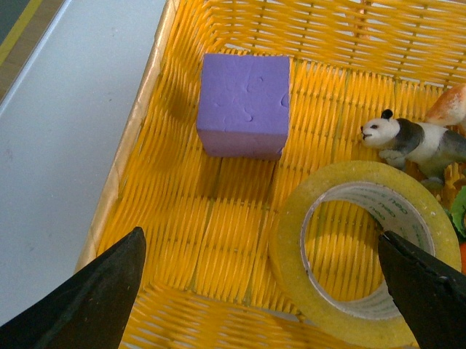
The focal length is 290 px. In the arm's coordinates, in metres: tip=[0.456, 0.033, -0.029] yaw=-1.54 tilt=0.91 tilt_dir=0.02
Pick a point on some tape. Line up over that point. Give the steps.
Tape: pixel (369, 321)
Spot straight below the gripper: (237, 269)
Offset right in the image ≈ 0.072 m
Offset up in the image ≈ -0.031 m
Image right, in the arm's axes = (cos(yaw), sin(yaw)) = (cos(-1.54), sin(-1.54)) = (0.031, -1.000)
Image up, in the arm's axes = (-sin(yaw), cos(yaw)) = (1.000, 0.031)
Move = offset right × image right + offset up × image up = 0.072 × (0.031, -1.000) + (-0.031) × (1.000, 0.031) = (-0.029, -0.073) m
Target = tip + move = (0.456, 0.033) + (-0.029, -0.073) = (0.427, -0.040) m
Distance to move = √((-0.029)² + (-0.073)²) = 0.079 m
Lined up before the move (within 0.02 m)? 0.079 ≥ 0.02, so no
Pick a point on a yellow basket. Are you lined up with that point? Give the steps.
Yellow basket: pixel (366, 57)
Spot straight below the gripper: (237, 269)
Offset right in the image ≈ 0.108 m
Offset up in the image ≈ 0.176 m
Image right, in the arm's axes = (cos(yaw), sin(yaw)) = (cos(-1.54), sin(-1.54)) = (0.031, -1.000)
Image up, in the arm's axes = (-sin(yaw), cos(yaw)) = (1.000, 0.031)
Move = offset right × image right + offset up × image up = 0.108 × (0.031, -1.000) + 0.176 × (1.000, 0.031) = (0.179, -0.103) m
Target = tip + move = (0.456, 0.033) + (0.179, -0.103) = (0.635, -0.070) m
Distance to move = √(0.179² + (-0.103)²) = 0.207 m
Lined up (within 0.02 m)? 0.207 ≥ 0.02, so no
